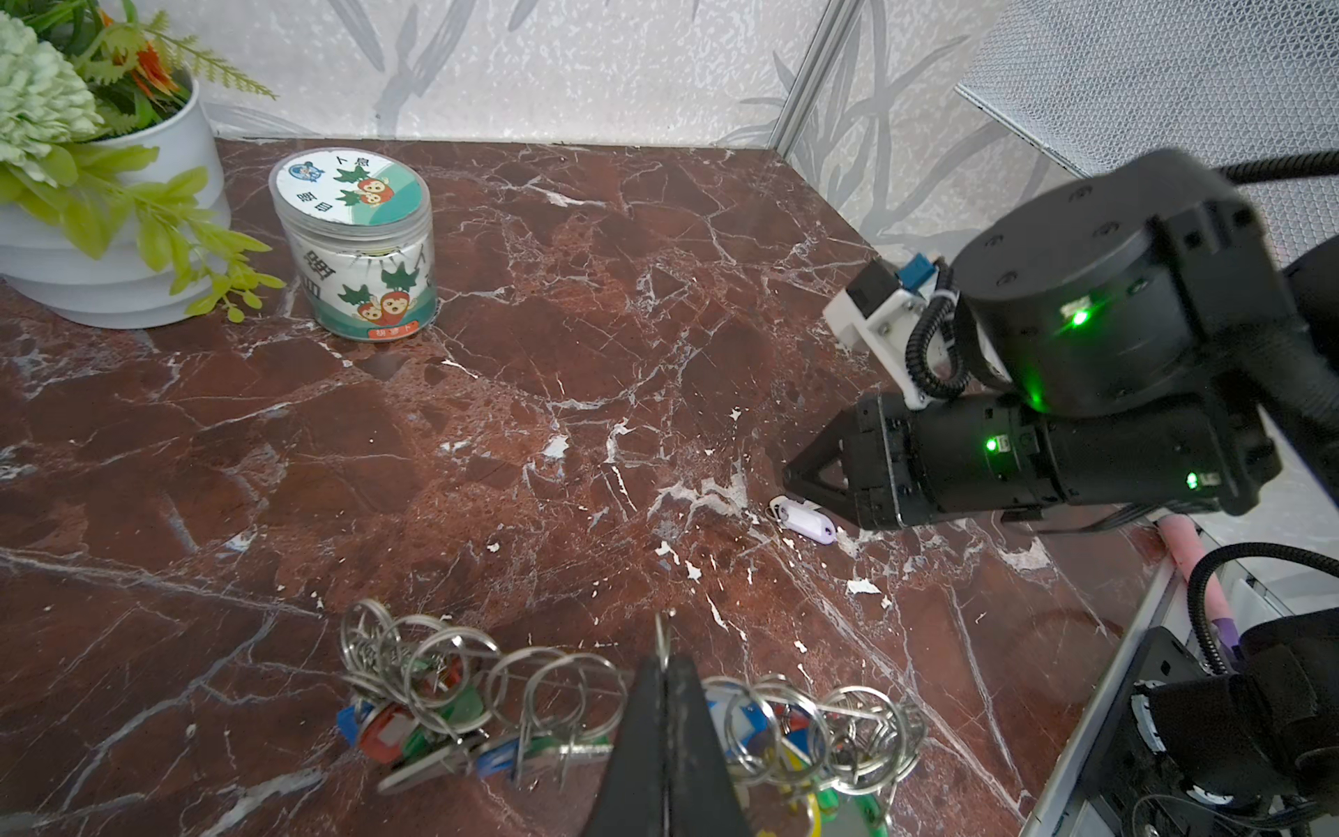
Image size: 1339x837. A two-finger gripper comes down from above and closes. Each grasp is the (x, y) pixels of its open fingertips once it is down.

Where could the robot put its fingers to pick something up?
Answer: [[277, 232], [437, 233]]

